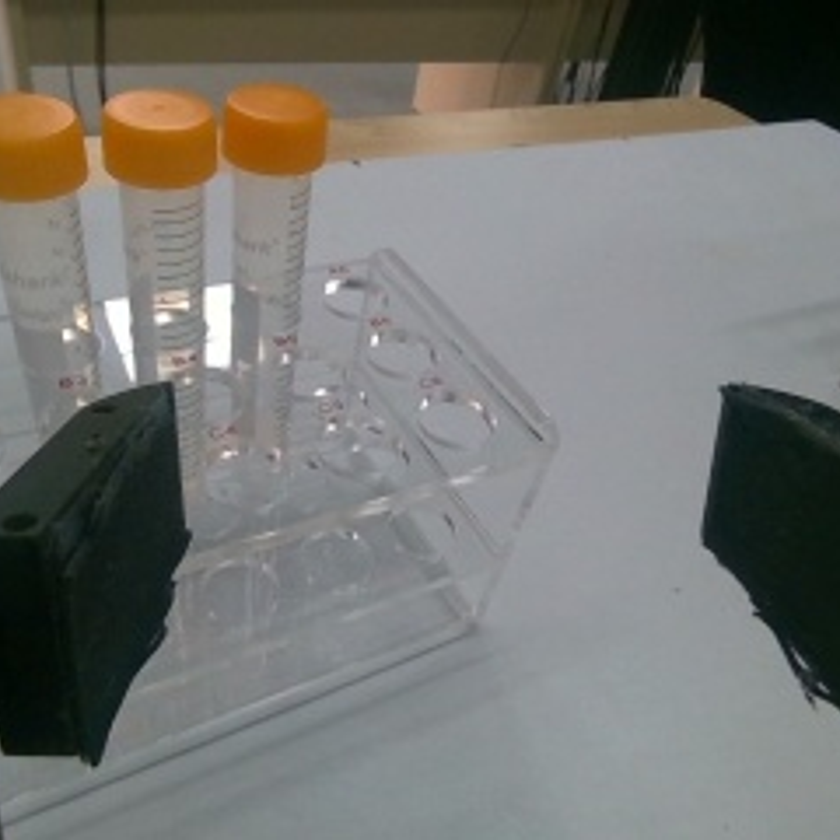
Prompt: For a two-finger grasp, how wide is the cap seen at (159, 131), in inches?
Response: 0.8 in

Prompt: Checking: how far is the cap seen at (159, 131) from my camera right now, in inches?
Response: 5.3 in

